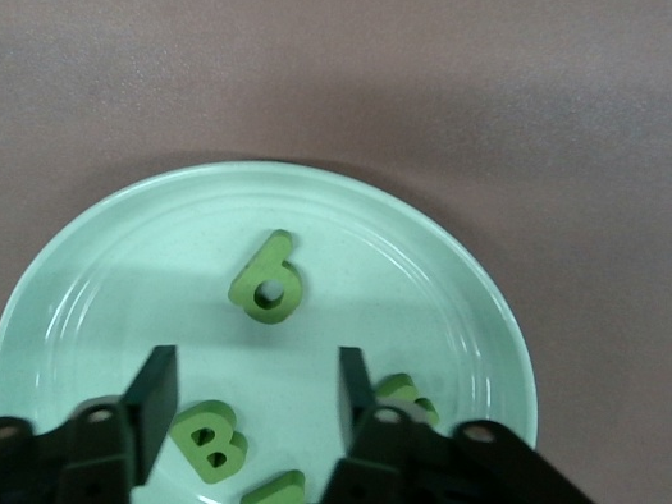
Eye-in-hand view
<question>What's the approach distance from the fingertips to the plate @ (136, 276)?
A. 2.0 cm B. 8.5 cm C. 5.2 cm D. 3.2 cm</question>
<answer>D. 3.2 cm</answer>
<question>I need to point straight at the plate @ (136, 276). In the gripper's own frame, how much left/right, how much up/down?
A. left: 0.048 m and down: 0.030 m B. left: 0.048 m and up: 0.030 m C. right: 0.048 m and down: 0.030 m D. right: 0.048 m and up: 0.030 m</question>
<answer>B. left: 0.048 m and up: 0.030 m</answer>
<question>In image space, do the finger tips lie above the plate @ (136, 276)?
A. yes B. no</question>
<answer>B. no</answer>
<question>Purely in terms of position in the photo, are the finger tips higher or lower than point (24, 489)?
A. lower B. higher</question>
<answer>B. higher</answer>
